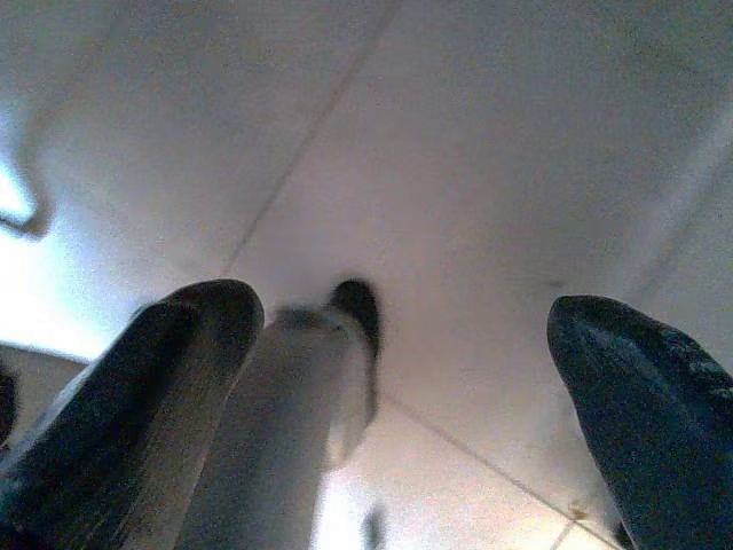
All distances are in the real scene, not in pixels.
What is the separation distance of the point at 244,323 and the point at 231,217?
0.547m

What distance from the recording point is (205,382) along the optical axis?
0.077 meters

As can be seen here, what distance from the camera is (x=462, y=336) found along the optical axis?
0.590m

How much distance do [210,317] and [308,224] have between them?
1.747ft

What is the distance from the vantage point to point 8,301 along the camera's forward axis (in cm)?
65.6

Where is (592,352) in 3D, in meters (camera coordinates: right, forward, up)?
(0.040, 0.082, -0.015)

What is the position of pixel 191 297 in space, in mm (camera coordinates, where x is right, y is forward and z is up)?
(-30, 79, -5)

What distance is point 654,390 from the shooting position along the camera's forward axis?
0.219 feet

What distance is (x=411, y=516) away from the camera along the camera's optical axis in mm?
607

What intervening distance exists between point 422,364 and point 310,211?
0.801ft

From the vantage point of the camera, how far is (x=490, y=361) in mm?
588

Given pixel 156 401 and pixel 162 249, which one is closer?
pixel 156 401

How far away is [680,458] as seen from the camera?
6.3 centimetres

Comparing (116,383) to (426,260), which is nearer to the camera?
(116,383)

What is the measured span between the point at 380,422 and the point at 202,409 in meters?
0.553

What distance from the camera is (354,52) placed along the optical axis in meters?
0.600
